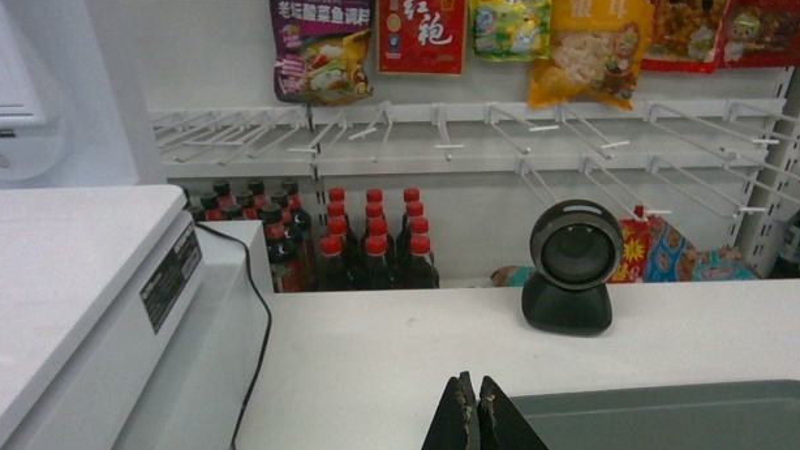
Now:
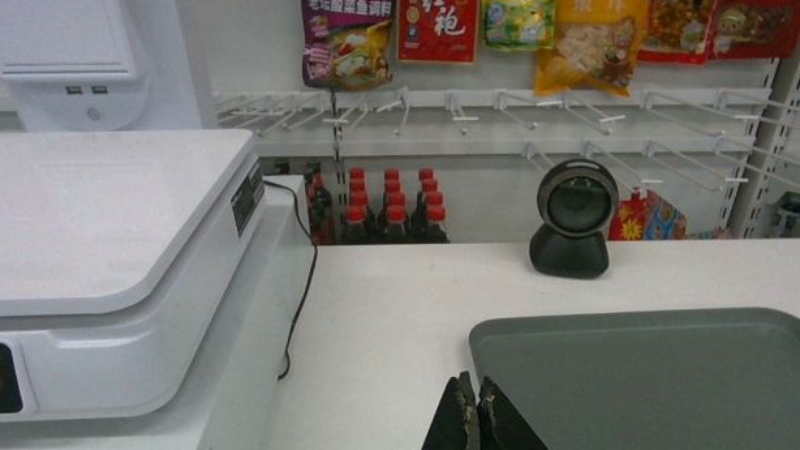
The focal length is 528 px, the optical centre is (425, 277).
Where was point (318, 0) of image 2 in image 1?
[289, 8]
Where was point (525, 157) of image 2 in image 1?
[519, 174]
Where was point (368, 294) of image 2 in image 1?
[335, 358]
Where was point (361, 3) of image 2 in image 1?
[336, 10]
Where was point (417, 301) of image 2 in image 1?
[391, 369]
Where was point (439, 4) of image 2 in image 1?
[423, 11]
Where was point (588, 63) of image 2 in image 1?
[587, 74]
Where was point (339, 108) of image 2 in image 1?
[316, 124]
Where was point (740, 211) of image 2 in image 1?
[750, 227]
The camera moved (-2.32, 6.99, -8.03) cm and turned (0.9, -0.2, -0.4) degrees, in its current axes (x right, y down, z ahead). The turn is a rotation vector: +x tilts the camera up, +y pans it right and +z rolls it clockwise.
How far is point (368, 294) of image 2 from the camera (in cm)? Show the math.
Match in image 1: (335, 358)
Lens distortion: small
With the camera's turn undone = (335, 358) rotated by (-0.9, 0.2, 0.4) degrees = (336, 366)
Parallax in y = 366 − 294 = 72 px
Pixels from centre = 366 − 277 = 89 px
Depth = (focal length × move down − pixels from centre × move ahead) ÷ parallax = (528 × 6.99 − 89 × (-8.03)) ÷ 72 = (3690.72 − (-714.67)) ÷ 72 = 4405.39 ÷ 72 = 61.2 cm
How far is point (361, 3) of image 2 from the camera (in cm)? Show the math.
Match in image 1: (336, 10)
Lens distortion: small
With the camera's turn undone = (336, 10) rotated by (-0.9, 0.2, 0.4) degrees = (340, 20)
Parallax in x = 340 − 361 = -21 px
Pixels from centre = 340 − 425 = -85 px
Depth = (focal length × move right − pixels from centre × move ahead) ÷ parallax = (528 × (-2.32) − (-85) × (-8.03)) ÷ (-21) = (-1224.96 − 682.55) ÷ (-21) = -1907.51 ÷ (-21) = 90.8 cm
